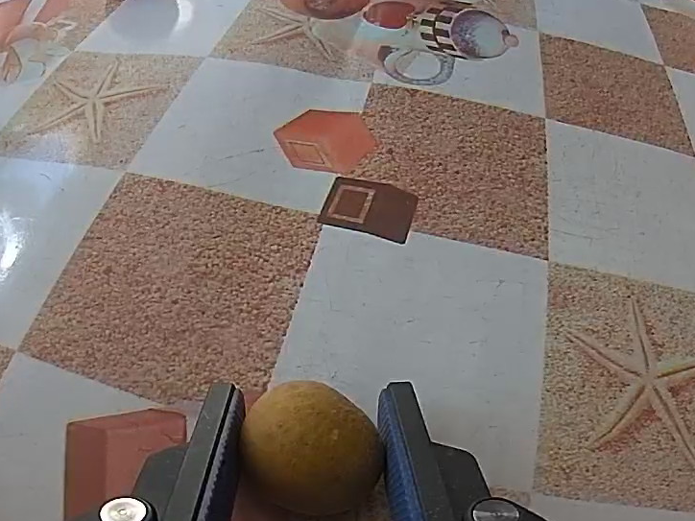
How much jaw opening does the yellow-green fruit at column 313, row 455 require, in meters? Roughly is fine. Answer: 0.03 m.
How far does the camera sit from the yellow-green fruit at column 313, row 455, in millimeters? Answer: 103 mm.
